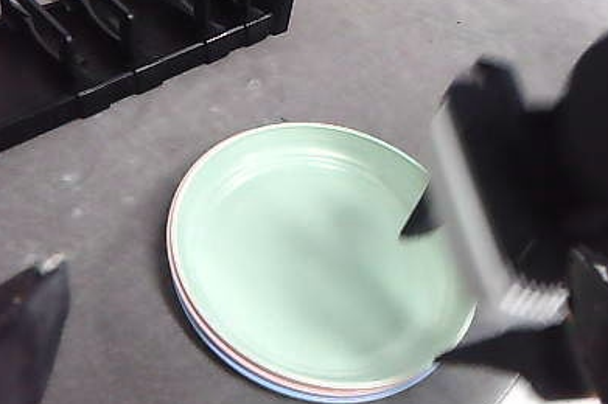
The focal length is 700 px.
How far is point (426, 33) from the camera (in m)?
0.712
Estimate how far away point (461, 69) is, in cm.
68.1
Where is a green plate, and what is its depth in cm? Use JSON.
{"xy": [293, 261], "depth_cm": 48.3}
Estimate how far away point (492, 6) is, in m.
0.771
